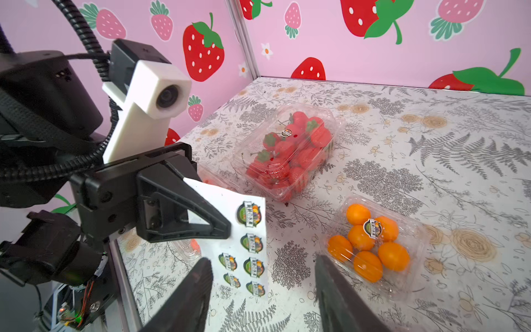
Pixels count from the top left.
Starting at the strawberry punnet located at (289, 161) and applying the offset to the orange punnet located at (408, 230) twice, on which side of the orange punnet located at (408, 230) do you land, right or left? right
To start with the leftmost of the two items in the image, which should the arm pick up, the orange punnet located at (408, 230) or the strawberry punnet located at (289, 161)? the strawberry punnet
